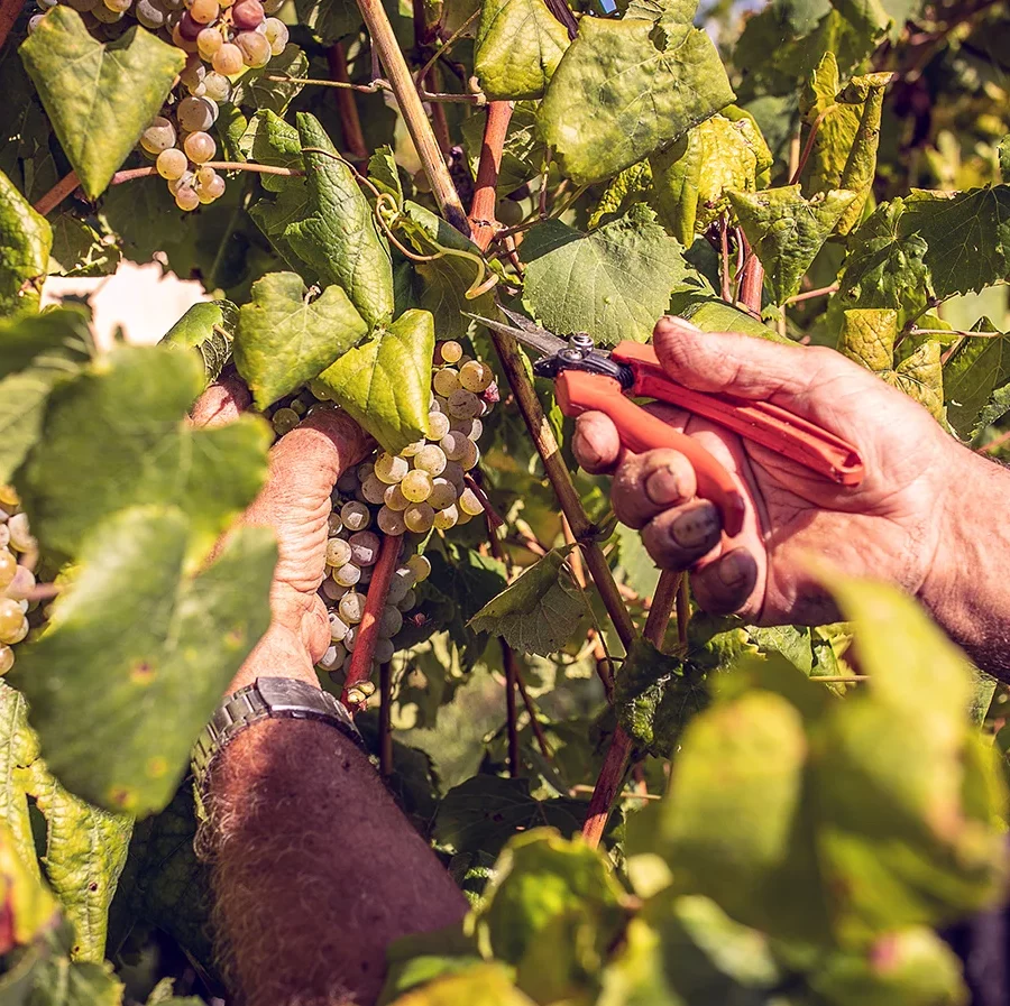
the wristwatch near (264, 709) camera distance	73.9 centimeters
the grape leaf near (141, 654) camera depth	56.1 centimeters
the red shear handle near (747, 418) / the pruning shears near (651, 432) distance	5.9 centimeters
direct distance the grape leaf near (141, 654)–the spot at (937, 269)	51.4 centimeters
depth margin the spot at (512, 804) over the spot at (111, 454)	32.7 centimeters
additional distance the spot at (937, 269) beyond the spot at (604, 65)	12.9 centimeters
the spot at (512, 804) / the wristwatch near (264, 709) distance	21.1 centimeters
